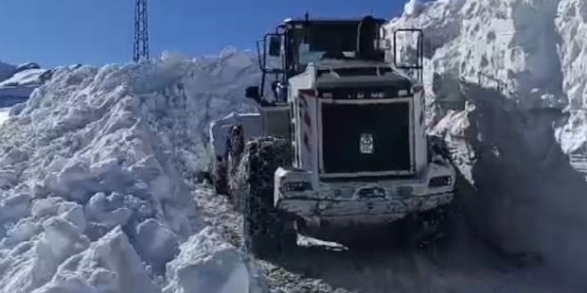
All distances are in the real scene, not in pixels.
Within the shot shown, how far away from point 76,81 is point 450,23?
775 centimetres

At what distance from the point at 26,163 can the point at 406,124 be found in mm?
4035

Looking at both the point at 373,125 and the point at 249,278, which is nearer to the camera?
the point at 249,278

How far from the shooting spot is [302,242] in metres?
9.27

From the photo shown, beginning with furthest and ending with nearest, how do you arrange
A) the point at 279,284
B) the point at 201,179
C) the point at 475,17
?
the point at 201,179 → the point at 475,17 → the point at 279,284

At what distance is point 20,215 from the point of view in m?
5.71

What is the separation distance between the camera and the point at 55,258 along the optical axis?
4384 millimetres

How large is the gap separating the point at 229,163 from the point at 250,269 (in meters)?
7.42

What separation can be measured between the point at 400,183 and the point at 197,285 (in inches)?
163

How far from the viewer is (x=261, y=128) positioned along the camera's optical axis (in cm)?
1036

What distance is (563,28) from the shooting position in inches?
317

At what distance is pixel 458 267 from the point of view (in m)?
8.13

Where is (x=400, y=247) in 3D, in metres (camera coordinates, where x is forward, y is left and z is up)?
(8.82, -1.23, -1.17)

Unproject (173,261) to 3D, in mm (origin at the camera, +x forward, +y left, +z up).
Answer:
(4634, 741, -712)

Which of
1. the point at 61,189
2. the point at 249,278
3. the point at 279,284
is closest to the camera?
the point at 249,278

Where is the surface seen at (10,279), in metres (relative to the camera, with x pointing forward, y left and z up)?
(4.51, 1.72, -0.81)

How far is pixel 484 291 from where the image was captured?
724 centimetres

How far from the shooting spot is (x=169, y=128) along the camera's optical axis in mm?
17021

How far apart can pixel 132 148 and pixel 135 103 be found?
3162 millimetres

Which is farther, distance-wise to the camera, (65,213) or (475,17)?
(475,17)

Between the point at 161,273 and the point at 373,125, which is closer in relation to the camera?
the point at 161,273

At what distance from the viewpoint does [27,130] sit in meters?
10.6

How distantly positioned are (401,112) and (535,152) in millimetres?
1470
